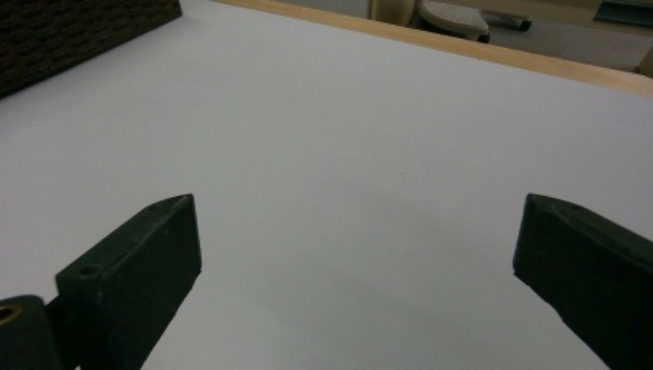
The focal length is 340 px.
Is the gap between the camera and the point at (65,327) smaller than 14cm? Yes.
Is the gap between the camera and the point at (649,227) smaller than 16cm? No.
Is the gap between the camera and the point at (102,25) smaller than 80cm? Yes.
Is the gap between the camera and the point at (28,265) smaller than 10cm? No.
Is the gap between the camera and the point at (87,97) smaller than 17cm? No.
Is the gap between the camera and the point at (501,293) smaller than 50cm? Yes.
